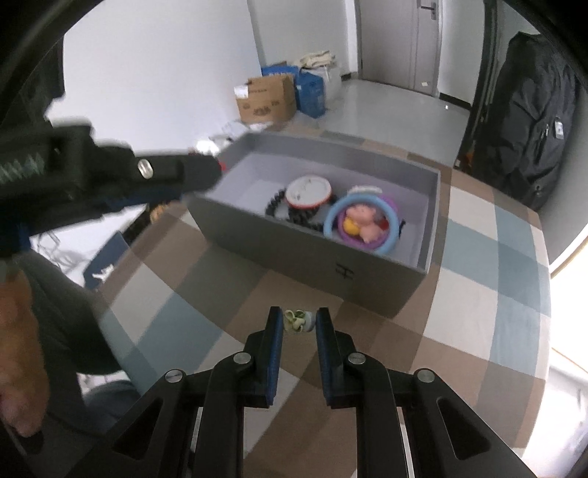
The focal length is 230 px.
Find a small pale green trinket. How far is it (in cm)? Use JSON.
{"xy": [296, 321], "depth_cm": 12.2}
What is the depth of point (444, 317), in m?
0.139
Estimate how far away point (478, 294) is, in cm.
14.3
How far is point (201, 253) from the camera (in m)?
0.195
